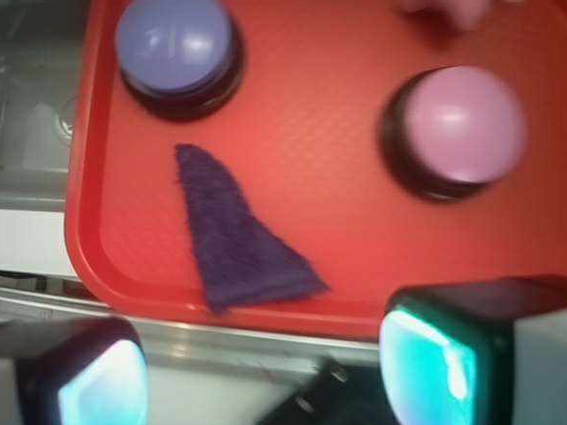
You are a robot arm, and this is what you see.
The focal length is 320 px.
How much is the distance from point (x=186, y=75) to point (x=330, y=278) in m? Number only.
0.150

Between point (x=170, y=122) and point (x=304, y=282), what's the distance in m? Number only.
0.135

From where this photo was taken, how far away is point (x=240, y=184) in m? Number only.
0.205

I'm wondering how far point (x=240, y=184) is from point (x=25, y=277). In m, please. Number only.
0.169

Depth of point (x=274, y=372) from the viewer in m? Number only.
0.196

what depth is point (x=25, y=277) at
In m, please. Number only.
0.208

